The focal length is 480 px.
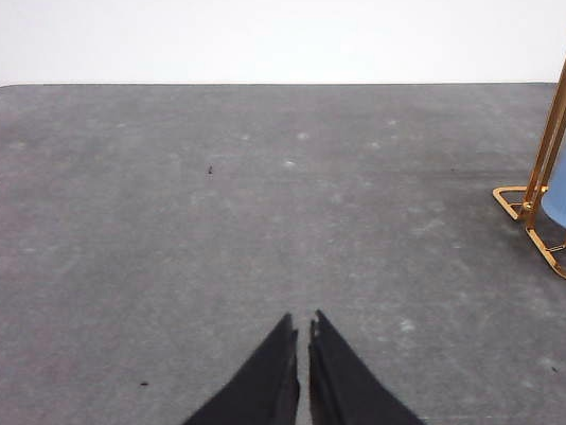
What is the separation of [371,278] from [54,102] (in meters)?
0.517

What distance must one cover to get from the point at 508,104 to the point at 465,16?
14.0 centimetres

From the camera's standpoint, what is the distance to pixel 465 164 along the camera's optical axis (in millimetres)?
472

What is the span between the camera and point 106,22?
66.8 cm

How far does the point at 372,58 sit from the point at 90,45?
395 mm

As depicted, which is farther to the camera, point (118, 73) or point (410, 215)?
point (118, 73)

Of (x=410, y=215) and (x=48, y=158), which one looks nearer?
(x=410, y=215)

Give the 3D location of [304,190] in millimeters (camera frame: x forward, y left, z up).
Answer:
(433, -20, 20)

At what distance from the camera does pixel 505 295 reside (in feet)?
1.017

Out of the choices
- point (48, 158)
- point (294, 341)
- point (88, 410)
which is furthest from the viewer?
point (48, 158)

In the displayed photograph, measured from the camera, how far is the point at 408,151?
502 millimetres

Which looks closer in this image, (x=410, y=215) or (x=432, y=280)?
(x=432, y=280)

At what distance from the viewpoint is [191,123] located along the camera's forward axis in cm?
57.6

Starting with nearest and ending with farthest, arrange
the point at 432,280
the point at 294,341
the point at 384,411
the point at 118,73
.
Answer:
the point at 384,411 → the point at 294,341 → the point at 432,280 → the point at 118,73

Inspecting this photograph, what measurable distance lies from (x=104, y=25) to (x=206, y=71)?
14.5 centimetres

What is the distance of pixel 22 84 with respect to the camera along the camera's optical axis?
2.335 feet

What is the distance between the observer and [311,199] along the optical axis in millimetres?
418

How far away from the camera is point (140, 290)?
0.320 m

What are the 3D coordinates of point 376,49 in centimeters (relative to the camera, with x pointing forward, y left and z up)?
(68.3, -13.4, 23.3)

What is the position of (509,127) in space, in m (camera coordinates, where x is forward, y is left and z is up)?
(0.556, -0.265, 0.099)

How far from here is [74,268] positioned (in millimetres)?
341

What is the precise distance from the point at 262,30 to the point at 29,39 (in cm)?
32.0

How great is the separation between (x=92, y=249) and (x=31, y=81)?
466 mm
